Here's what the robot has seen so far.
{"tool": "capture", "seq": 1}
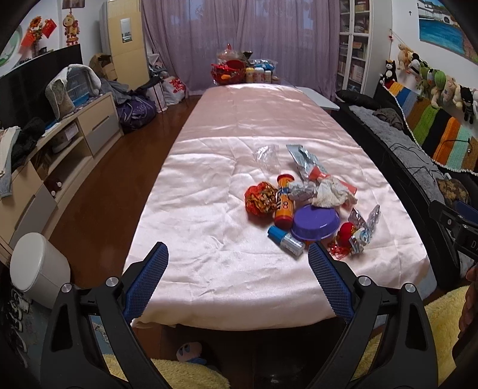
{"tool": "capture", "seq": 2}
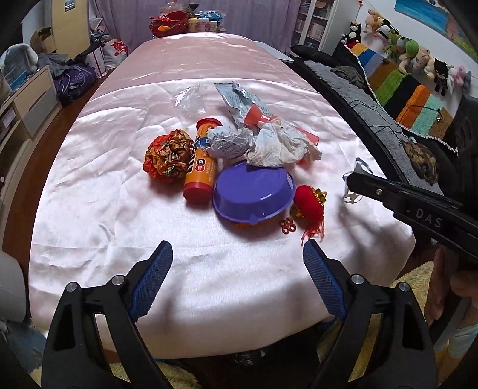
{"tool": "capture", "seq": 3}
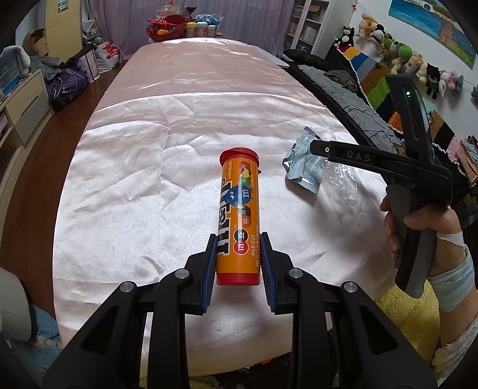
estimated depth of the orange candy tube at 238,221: 109 mm
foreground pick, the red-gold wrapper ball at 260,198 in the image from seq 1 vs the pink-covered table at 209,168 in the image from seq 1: the red-gold wrapper ball
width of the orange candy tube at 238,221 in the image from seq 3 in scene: 26 mm
